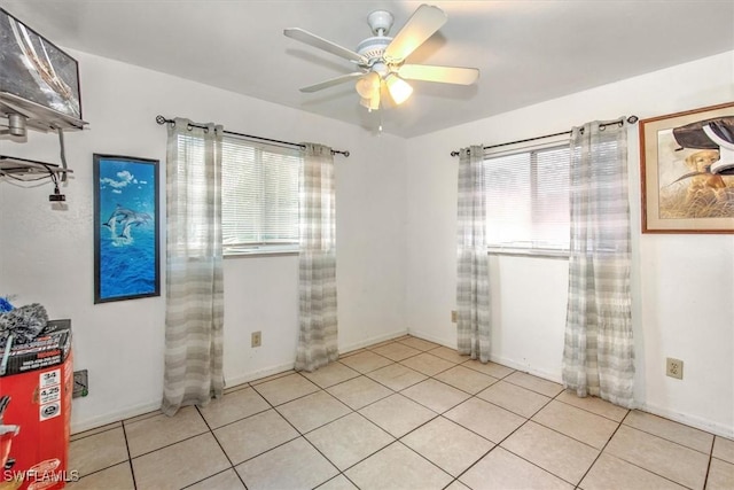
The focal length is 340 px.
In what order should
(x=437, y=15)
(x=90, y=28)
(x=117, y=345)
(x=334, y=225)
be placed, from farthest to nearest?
(x=334, y=225)
(x=117, y=345)
(x=90, y=28)
(x=437, y=15)

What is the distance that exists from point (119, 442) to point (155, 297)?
869 mm

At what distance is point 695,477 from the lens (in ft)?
5.67

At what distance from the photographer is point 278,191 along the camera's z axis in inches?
117

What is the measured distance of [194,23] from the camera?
1805mm

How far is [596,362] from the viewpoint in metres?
2.51

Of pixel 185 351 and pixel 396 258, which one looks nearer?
pixel 185 351

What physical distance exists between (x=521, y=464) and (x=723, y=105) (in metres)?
2.42

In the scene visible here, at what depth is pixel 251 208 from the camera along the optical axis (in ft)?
9.30

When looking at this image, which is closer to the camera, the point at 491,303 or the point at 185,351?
the point at 185,351

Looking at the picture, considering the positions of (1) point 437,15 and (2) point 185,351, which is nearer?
(1) point 437,15

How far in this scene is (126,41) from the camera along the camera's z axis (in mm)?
1979

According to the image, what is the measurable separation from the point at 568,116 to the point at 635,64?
1.75 ft

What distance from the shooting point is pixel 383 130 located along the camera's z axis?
3.68m

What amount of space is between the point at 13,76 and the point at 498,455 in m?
2.89

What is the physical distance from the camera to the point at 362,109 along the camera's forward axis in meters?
3.06

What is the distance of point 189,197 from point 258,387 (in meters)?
1.55

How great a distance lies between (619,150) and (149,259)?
10.9 ft

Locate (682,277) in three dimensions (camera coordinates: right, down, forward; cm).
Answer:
(206, 21, 222)

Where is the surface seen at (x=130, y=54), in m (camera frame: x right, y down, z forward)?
(-1.47, -1.18, 2.12)

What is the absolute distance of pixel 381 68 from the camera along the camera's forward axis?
163 centimetres

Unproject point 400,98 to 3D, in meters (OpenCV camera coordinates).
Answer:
(0.18, -0.79, 1.84)

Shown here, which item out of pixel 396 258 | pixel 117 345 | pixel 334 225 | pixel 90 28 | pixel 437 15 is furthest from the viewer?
pixel 396 258
